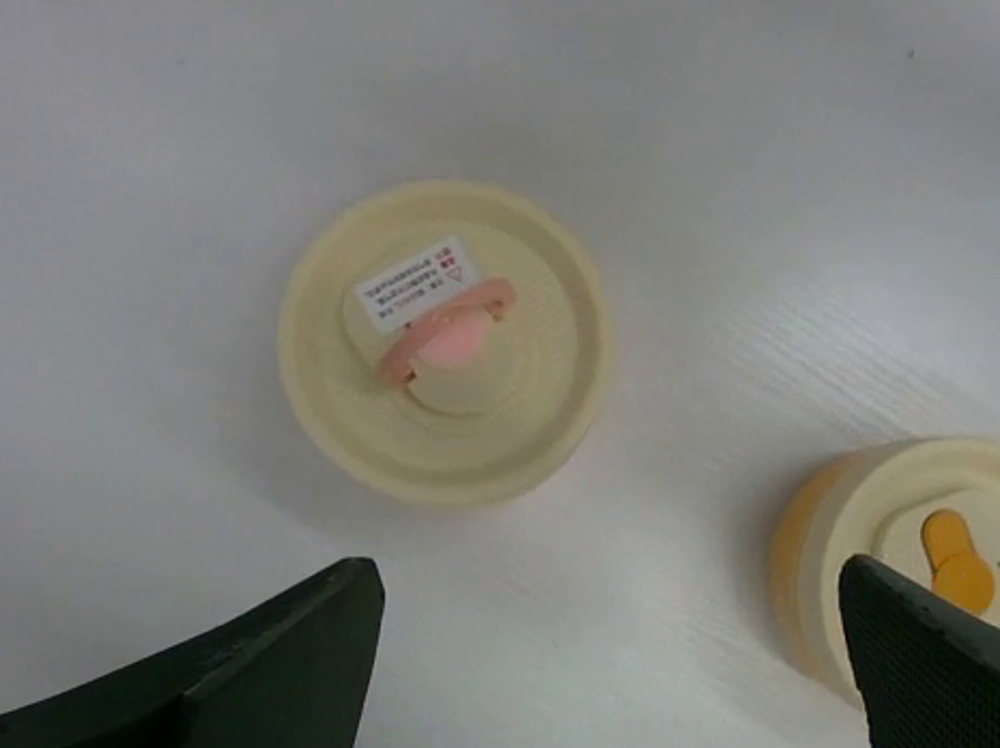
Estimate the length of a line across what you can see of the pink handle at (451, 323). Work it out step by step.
True size ≈ 5.4 cm
Endpoints: (379, 373), (508, 284)
Apparent size = √((508 - 379)² + (373 - 284)²) = 157 px
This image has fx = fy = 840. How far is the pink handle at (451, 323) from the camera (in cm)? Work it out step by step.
Distance from the camera = focal length · true size / apparent size = 840 · 5.4 / 157 = 28.9 cm
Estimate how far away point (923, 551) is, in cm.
31.0
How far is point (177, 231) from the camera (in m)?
0.34
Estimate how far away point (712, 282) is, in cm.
36.8
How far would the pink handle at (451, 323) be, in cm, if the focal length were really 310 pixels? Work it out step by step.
Distance from the camera = focal length · true size / apparent size = 310 · 5.4 / 157 = 10.7 cm
